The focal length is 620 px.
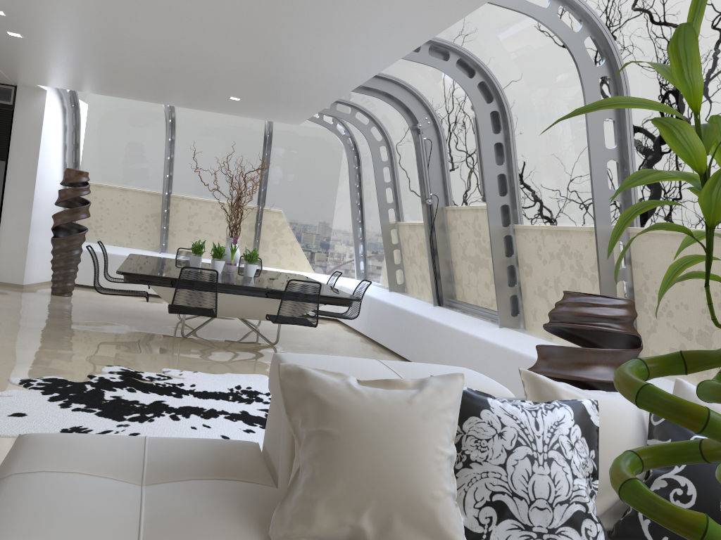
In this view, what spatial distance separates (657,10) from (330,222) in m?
7.22

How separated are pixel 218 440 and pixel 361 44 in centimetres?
353

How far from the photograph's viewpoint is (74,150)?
10.1m

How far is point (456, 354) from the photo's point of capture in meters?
6.33

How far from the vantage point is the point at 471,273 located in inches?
276

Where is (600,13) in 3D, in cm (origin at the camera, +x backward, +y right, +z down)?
(-425, 163, -175)

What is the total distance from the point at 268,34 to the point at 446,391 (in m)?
3.94

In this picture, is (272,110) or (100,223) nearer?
(272,110)

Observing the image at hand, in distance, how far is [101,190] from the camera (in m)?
10.3

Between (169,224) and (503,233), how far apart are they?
6.45 m

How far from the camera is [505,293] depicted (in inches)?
239

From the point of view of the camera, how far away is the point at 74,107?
986cm

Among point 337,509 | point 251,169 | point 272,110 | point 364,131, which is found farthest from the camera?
point 251,169

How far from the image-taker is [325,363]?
2.44 metres

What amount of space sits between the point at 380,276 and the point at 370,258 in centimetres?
51

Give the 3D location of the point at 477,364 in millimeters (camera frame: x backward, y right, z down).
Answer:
(-5917, 1104, 897)

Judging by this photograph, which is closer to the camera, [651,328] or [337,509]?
[337,509]

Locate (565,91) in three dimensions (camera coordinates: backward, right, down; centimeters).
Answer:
(-503, 165, -144)

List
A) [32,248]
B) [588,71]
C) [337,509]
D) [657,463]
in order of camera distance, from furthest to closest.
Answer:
[32,248], [588,71], [337,509], [657,463]

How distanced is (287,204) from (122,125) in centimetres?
292

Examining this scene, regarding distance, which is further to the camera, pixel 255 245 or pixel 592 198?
pixel 255 245

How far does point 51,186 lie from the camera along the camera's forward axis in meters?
9.58

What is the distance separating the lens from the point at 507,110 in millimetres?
5862
